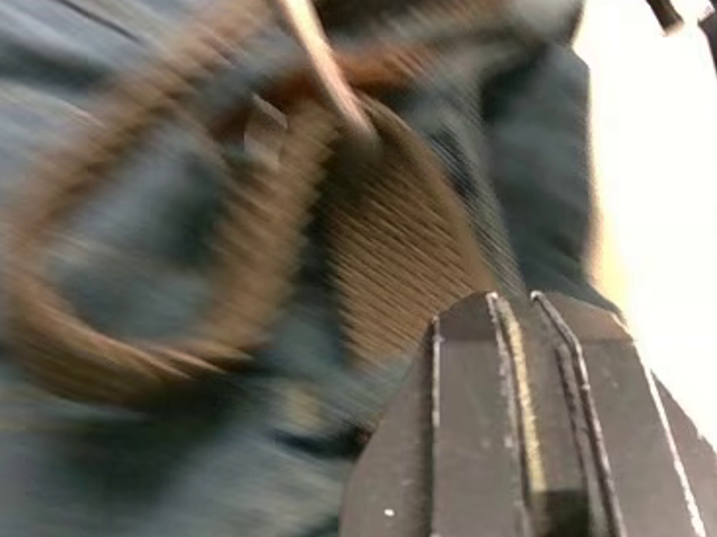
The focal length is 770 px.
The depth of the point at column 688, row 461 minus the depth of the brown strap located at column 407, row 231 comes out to -3.6 inches.
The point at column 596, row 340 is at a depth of 2.8 inches.
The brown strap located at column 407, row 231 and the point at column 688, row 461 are 3.8 inches apart.
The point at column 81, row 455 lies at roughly 5.1 inches from the camera.
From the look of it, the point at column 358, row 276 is 6.1 inches from the camera.
